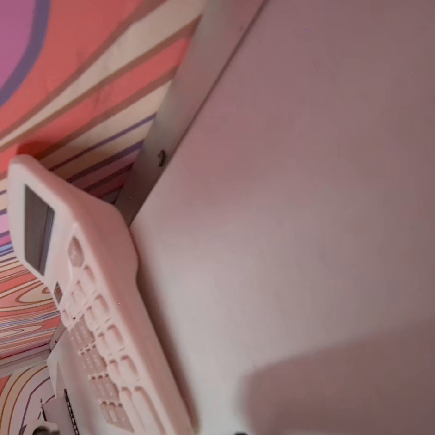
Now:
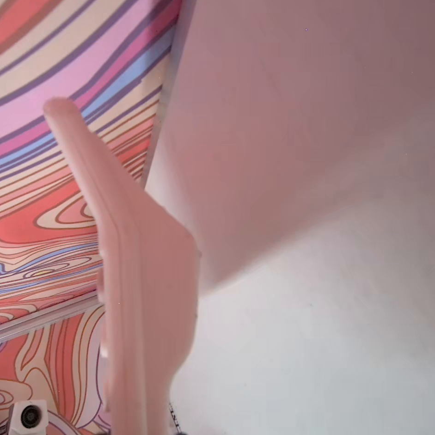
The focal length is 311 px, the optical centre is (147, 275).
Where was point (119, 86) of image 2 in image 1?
hidden
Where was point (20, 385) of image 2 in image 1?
out of view
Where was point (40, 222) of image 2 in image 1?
out of view
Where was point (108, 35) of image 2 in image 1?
hidden
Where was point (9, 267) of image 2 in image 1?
out of view
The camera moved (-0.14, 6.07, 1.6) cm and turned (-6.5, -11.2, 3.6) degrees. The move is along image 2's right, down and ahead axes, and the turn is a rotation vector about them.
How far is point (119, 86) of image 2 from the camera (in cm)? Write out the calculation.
In image 1: hidden, so can't triangulate
Depth by eye ≈ 21.2 cm
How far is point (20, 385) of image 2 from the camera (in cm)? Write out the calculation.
In image 1: out of view, so can't triangulate
Depth by eye ≈ 74.2 cm
